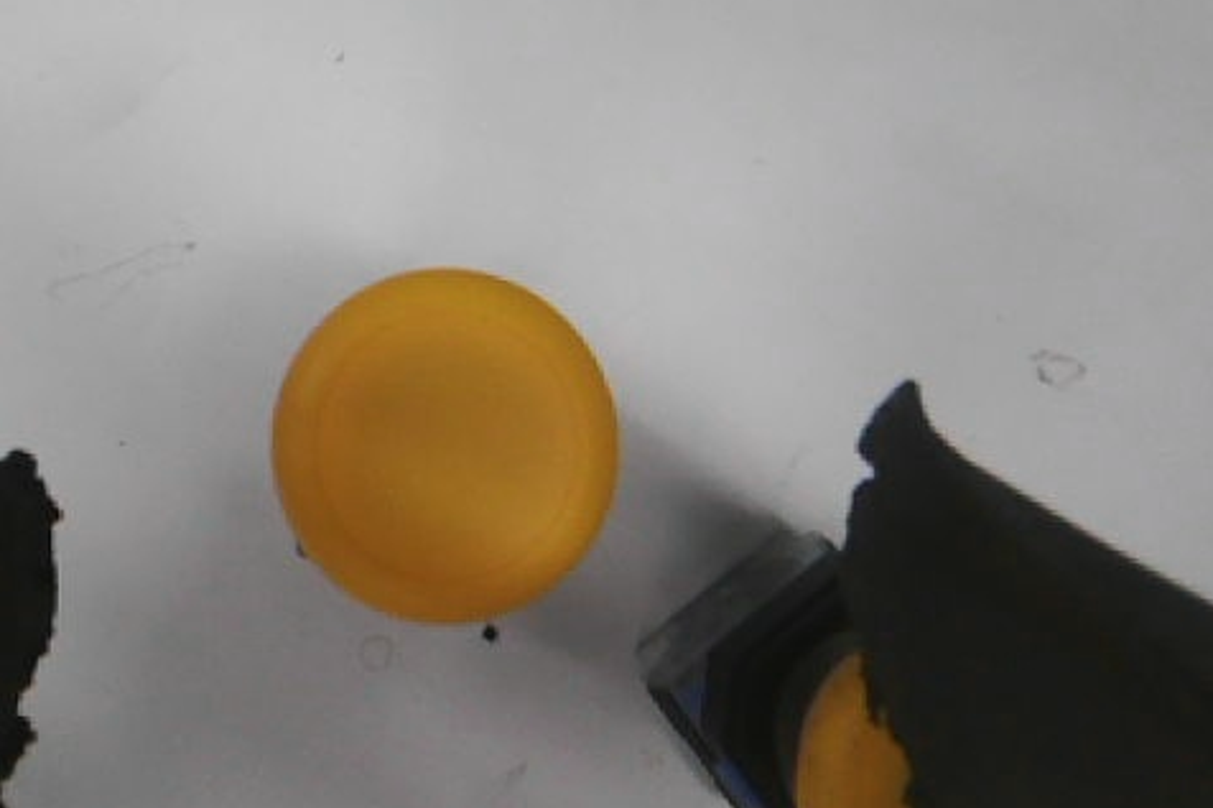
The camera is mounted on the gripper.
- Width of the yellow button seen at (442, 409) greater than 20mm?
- yes
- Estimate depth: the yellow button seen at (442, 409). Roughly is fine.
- 14cm
